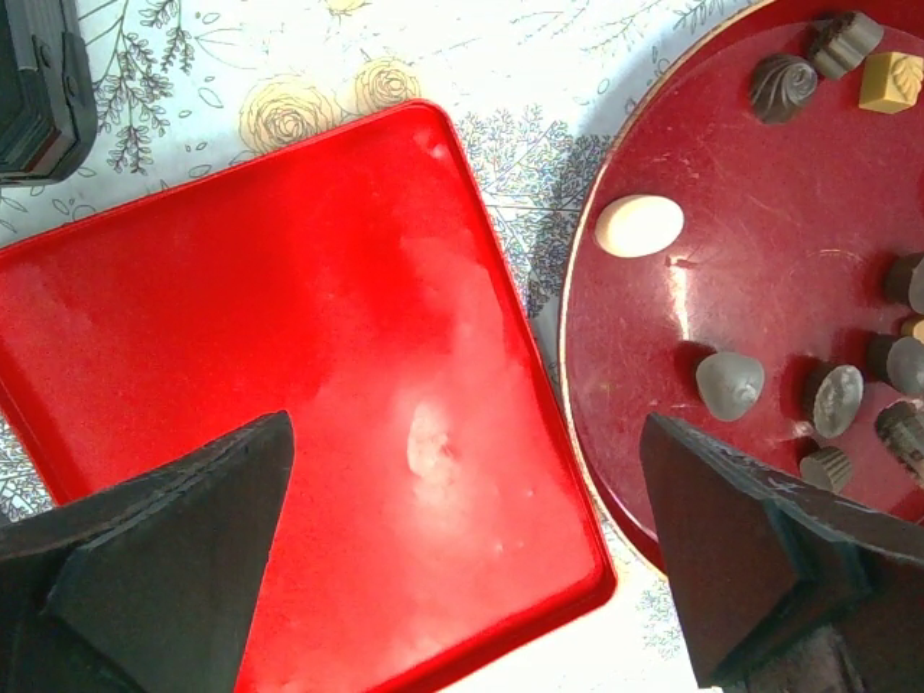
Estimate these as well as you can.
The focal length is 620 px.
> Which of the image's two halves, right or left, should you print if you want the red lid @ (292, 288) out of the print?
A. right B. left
A.
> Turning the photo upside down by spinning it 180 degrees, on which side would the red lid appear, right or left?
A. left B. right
B.
